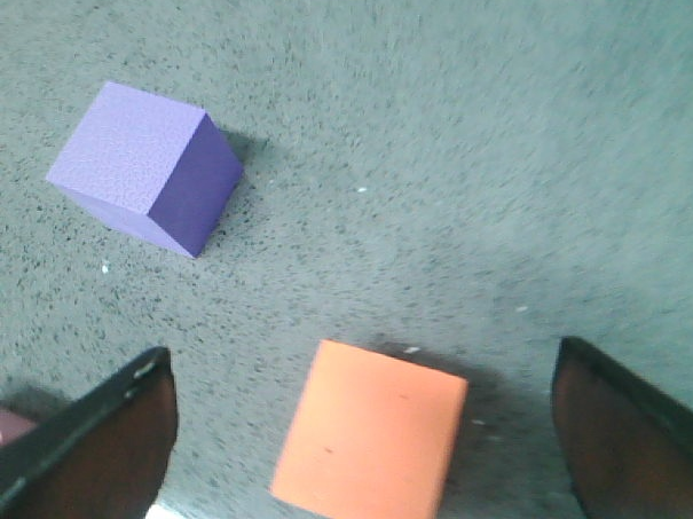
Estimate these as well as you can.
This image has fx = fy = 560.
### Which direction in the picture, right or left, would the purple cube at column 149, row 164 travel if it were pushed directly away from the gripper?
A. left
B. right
A.

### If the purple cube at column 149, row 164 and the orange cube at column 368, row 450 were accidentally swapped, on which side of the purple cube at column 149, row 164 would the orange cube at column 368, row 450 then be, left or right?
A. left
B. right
A.

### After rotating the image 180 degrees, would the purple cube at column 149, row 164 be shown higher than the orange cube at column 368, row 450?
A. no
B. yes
A.

